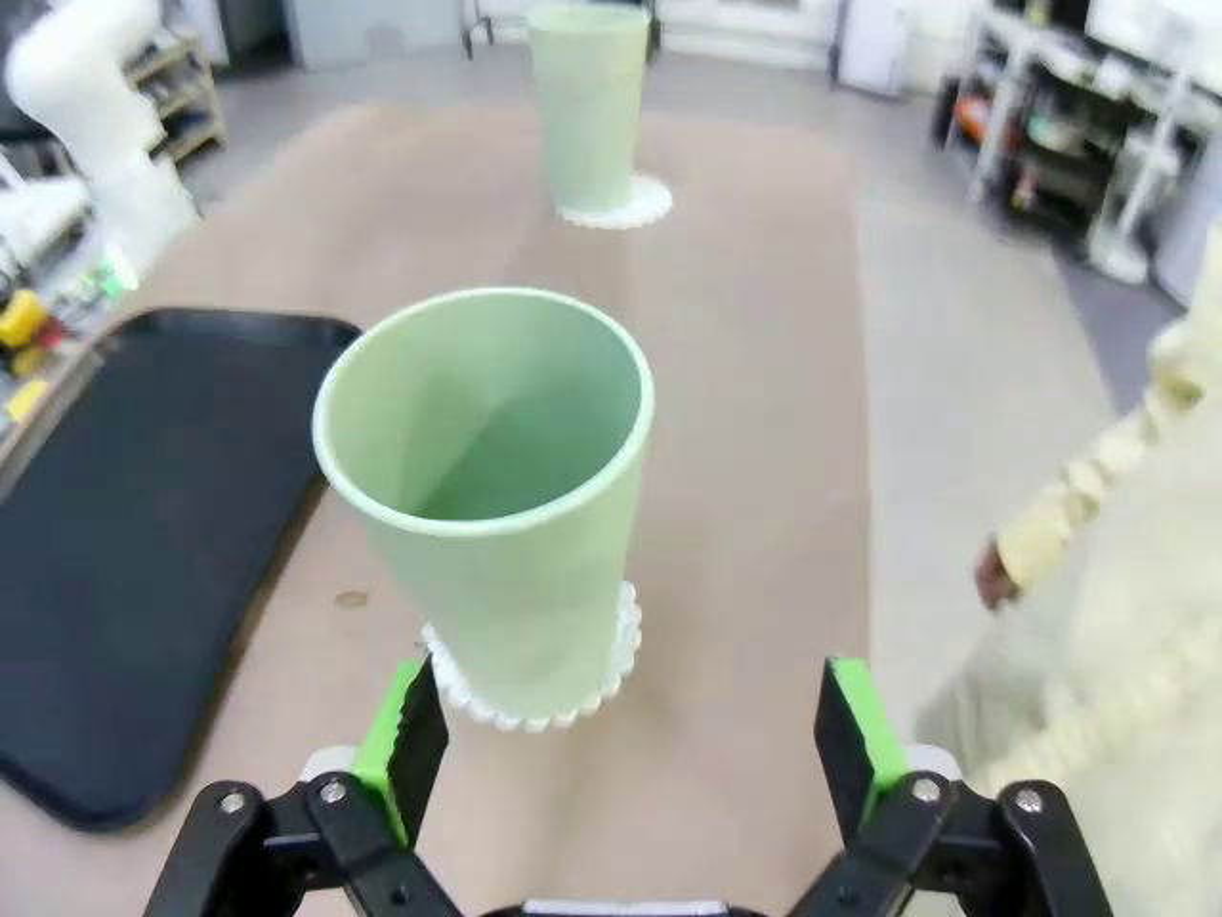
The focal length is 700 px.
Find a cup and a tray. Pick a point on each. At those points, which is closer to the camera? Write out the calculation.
Cup: pixel (485, 419), depth ≈ 22.3 cm
Tray: pixel (159, 486), depth ≈ 35.1 cm
Compare the depths: 22.3 < 35.1
Answer: cup
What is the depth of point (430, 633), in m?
0.300
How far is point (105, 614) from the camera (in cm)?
29.8
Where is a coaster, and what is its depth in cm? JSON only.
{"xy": [652, 199], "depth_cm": 53.4}
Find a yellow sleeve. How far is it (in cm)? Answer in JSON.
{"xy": [1033, 543], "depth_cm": 50.0}
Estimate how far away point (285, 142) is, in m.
2.619
